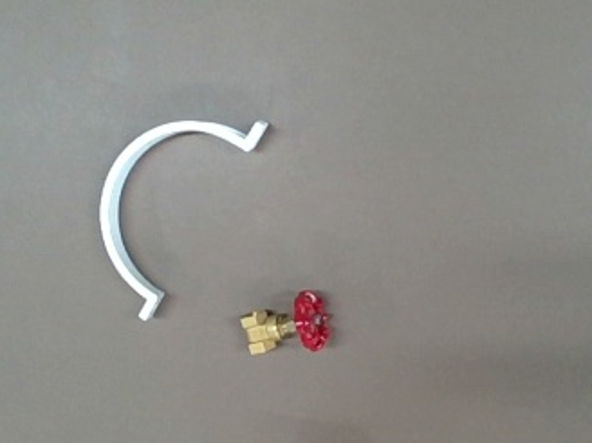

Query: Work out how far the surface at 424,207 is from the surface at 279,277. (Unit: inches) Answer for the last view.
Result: 5.6 inches
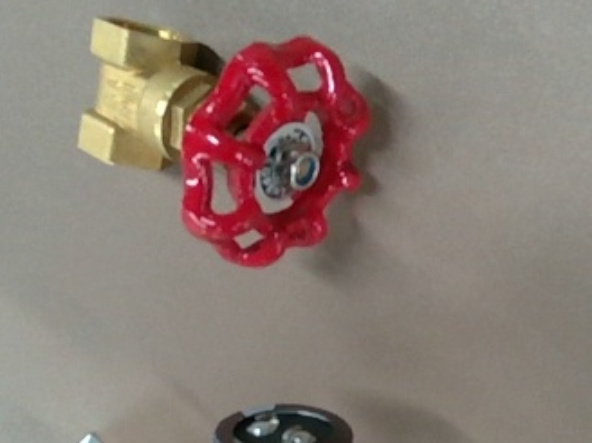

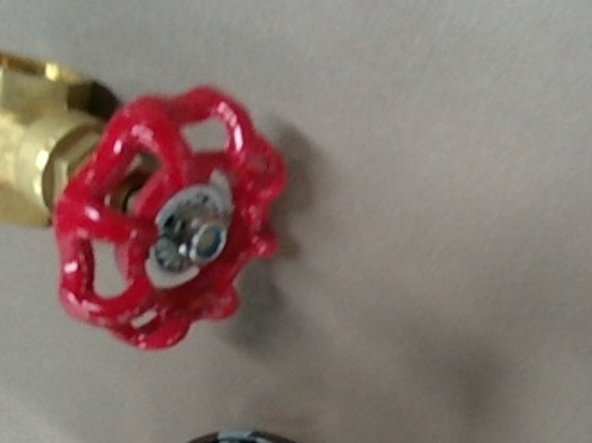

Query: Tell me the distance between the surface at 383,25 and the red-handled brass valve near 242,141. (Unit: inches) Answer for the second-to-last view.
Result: 2.1 inches
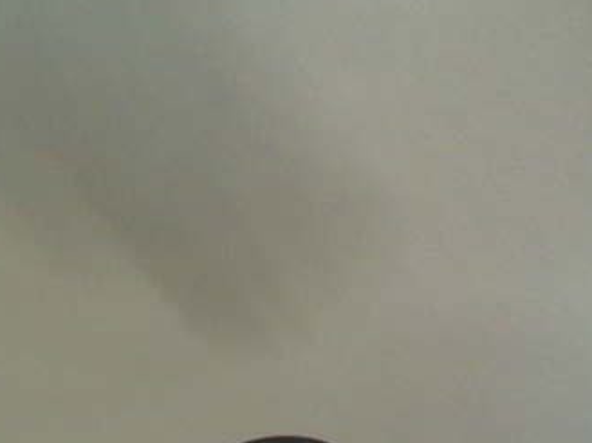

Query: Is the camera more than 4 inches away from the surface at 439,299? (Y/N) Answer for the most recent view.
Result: Y
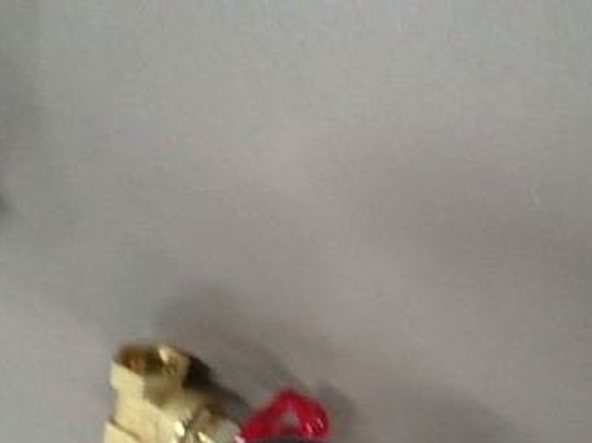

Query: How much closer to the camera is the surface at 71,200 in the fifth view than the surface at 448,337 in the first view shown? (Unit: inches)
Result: 14.4 inches
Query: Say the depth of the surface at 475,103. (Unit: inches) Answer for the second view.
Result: 6.5 inches
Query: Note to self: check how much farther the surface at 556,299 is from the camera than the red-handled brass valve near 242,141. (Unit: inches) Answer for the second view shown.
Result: 0.9 inches
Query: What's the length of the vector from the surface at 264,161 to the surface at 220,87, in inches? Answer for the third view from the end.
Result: 1.0 inches
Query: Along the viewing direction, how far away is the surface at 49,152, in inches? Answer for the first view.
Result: 25.0 inches
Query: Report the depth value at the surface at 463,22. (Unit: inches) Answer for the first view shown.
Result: 23.3 inches
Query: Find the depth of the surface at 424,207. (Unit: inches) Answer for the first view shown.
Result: 23.8 inches
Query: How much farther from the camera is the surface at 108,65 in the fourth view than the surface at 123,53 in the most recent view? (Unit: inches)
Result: 1.6 inches
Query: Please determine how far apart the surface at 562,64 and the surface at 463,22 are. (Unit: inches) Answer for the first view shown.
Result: 3.5 inches
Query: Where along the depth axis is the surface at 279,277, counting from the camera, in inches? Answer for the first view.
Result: 24.4 inches
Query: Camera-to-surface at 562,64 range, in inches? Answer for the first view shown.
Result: 23.1 inches
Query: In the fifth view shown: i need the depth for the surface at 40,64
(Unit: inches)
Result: 9.2 inches
